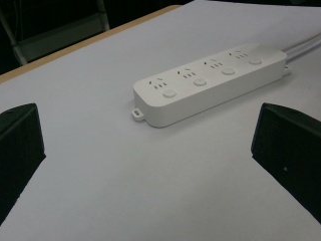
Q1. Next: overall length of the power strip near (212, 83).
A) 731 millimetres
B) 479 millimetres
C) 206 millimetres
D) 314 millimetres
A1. C

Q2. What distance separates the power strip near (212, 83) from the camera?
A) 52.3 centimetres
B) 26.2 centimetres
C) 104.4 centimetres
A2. B

